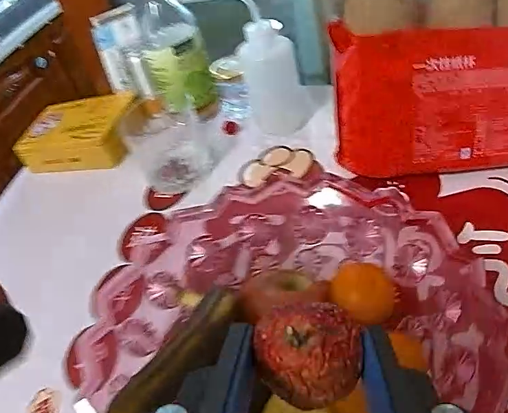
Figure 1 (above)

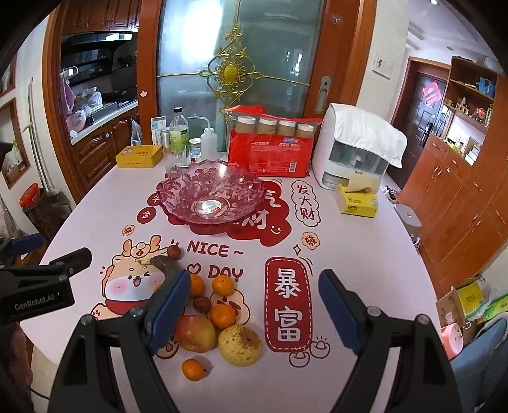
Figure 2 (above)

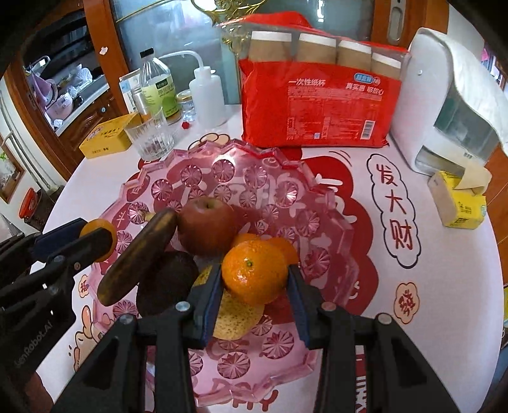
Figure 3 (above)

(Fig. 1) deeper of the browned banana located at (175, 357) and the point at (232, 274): The point at (232, 274)
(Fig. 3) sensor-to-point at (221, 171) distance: 24.0 centimetres
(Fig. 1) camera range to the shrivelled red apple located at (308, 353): 10.5 centimetres
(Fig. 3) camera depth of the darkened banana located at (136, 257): 13.6 centimetres
